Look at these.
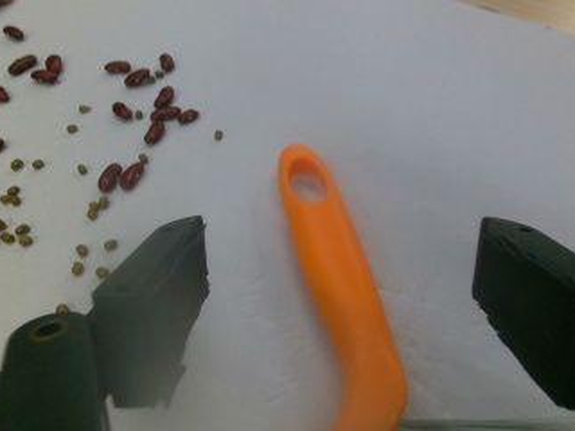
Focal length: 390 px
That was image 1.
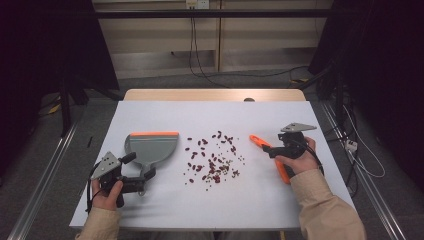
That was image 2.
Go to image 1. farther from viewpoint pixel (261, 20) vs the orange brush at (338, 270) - Pixel (261, 20)
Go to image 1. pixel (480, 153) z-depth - 184 mm
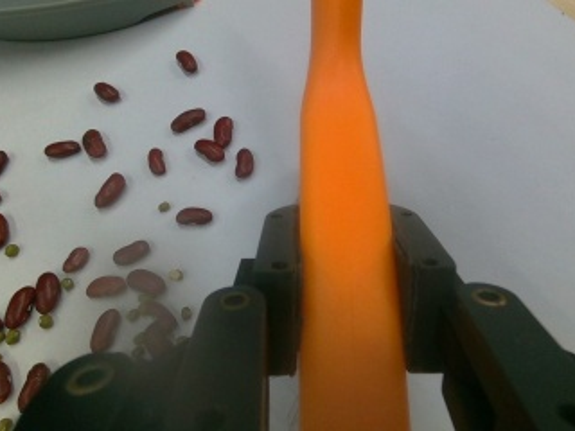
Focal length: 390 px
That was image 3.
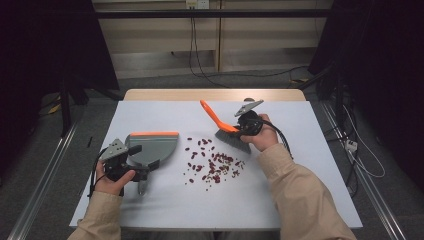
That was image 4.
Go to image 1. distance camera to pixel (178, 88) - 222 mm
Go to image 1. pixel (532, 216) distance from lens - 162 mm
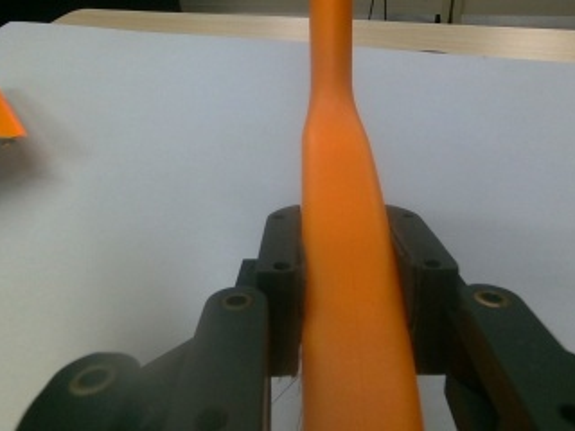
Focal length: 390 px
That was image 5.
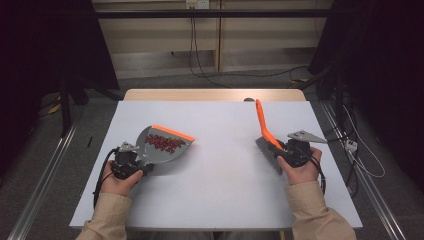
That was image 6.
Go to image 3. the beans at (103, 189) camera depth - 172 mm
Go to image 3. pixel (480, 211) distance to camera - 164 mm
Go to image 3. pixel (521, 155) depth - 175 mm
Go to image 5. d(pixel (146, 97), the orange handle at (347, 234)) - 304 mm
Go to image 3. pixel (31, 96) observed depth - 205 mm
